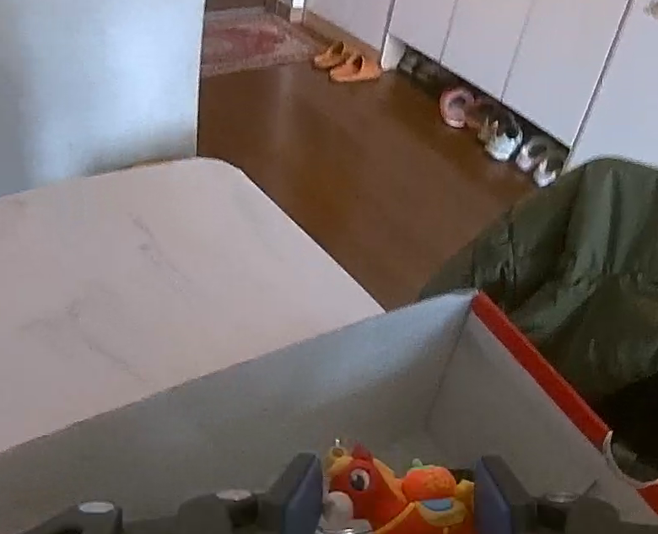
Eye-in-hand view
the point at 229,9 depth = 2.81 m
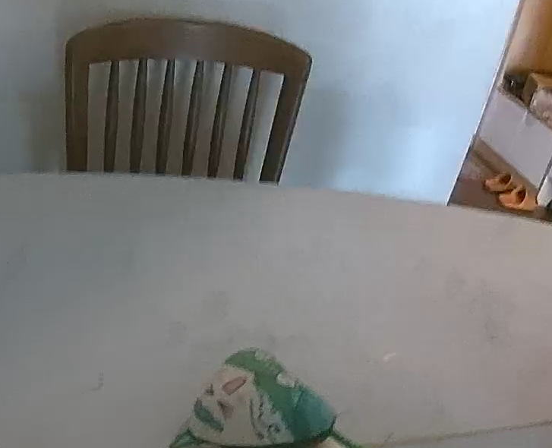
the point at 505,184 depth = 2.66 m
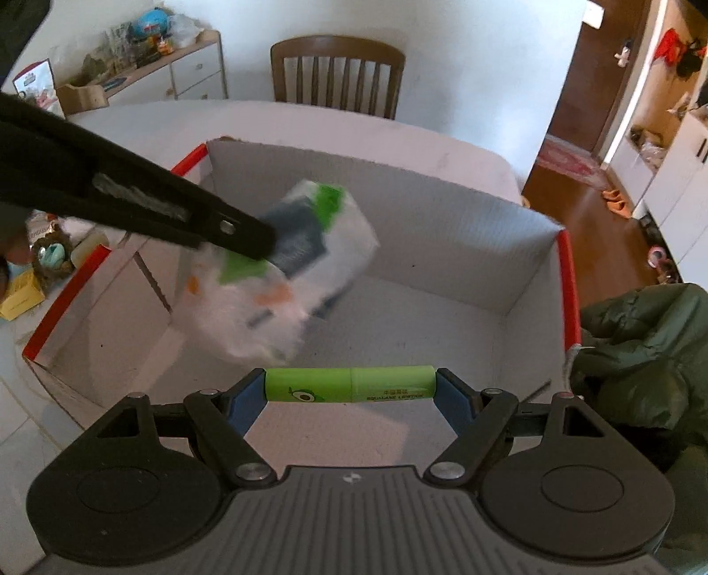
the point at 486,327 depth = 0.26 m
